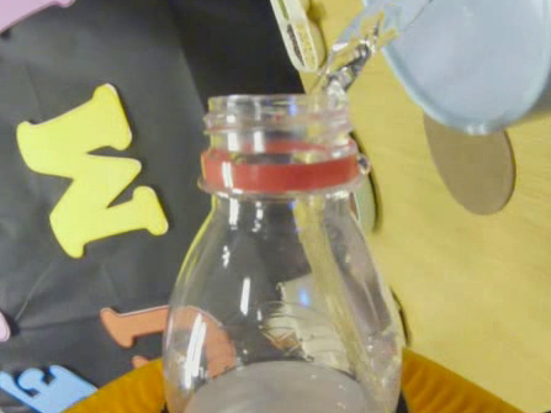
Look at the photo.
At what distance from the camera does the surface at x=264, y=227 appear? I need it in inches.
3.4 inches
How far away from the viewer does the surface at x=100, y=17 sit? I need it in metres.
0.672 metres
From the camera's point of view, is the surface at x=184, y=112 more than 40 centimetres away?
yes
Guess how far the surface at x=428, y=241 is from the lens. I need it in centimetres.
38.3 centimetres
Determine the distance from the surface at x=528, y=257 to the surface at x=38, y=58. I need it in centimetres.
90.7 centimetres
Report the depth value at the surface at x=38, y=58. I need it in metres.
0.697 metres
